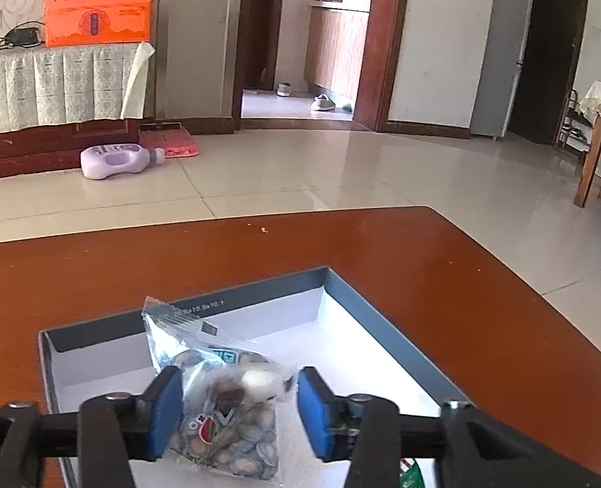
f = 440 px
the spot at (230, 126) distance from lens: 2.26 meters
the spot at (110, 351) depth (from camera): 0.21 meters
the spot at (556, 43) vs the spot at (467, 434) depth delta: 3.59 meters
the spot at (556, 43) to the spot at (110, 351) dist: 5.00 meters
